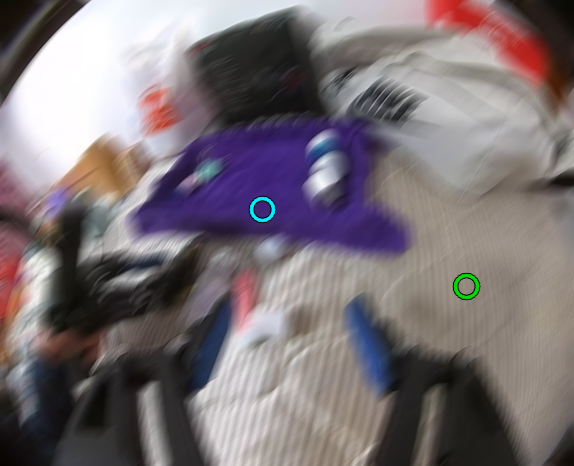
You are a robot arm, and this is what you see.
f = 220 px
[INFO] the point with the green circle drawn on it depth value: 16.3 cm
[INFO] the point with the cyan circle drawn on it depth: 27.4 cm
